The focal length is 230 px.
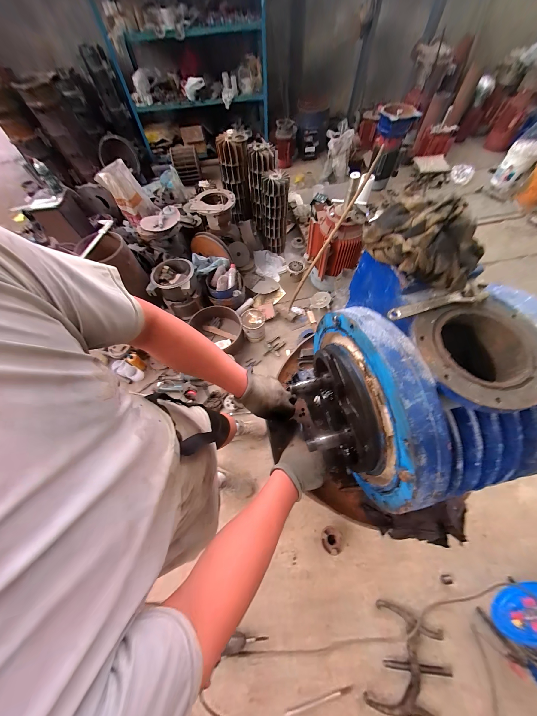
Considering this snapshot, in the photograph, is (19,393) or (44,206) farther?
(44,206)

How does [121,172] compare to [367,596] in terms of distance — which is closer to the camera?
[367,596]

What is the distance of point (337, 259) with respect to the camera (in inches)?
66.33

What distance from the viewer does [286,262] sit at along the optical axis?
2.278 metres

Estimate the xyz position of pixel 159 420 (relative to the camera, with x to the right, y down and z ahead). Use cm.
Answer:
(-19.0, 10.8, 39.5)

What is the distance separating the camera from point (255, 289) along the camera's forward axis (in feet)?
6.421

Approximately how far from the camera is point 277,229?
203.1 centimetres

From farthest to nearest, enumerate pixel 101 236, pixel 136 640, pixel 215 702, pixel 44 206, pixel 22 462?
pixel 44 206 → pixel 101 236 → pixel 215 702 → pixel 136 640 → pixel 22 462

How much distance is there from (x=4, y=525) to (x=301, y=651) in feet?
5.460

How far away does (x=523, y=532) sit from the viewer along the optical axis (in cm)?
120.1

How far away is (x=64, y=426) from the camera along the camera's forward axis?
21.2 cm

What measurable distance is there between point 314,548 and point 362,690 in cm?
55.5

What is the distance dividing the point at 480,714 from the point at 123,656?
6.474ft

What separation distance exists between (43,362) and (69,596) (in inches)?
7.64

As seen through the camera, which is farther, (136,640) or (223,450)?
(223,450)

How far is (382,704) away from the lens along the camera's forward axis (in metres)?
1.032

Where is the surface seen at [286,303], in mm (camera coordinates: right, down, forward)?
(162, -485, 2019)

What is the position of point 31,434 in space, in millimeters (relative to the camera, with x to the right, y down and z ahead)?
(-190, 61, 181)

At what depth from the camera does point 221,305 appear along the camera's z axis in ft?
6.150

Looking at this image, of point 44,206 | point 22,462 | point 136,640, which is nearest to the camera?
point 22,462

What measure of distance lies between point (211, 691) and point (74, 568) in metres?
1.592

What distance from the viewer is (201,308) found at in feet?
6.221

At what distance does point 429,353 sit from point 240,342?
65.77 inches
